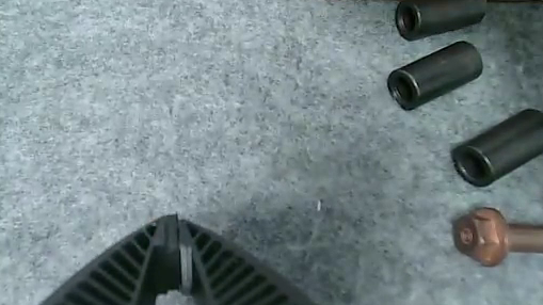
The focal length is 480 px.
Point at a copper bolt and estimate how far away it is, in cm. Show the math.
Pixel: (482, 235)
Edges: (501, 214), (501, 260)
Size in pixels = 260 - 214 = 46 px
Actual size: about 1.5 cm
Depth = focal length * actual size / size in pixels = 480 * 1.5 / 46 = 15.7 cm
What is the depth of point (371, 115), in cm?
20.2
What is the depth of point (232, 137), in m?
0.197
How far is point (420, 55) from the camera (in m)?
0.217
